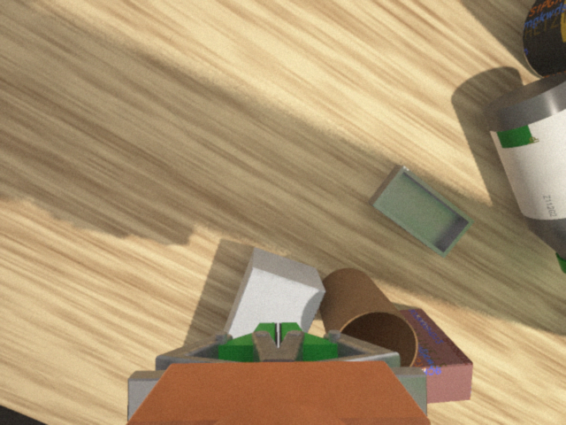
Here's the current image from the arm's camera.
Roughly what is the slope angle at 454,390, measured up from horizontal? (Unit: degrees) 0
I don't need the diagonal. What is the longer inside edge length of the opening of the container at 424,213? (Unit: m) 0.066
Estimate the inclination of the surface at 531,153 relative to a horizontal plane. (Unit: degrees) 54
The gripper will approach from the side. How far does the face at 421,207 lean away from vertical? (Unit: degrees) 90
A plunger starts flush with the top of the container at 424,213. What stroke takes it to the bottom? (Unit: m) 0.010
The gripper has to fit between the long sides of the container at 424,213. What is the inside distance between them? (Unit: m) 0.030
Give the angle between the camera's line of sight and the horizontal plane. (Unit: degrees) 78
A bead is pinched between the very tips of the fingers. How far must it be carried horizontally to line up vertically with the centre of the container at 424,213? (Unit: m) 0.119
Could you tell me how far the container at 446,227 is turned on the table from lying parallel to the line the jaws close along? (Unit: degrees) 36
